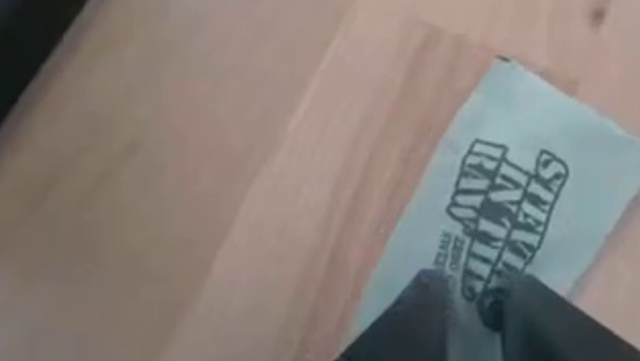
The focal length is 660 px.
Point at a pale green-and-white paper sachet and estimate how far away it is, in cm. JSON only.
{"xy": [539, 170], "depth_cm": 9.7}
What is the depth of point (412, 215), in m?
0.095
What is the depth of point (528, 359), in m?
0.091
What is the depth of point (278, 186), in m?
0.095
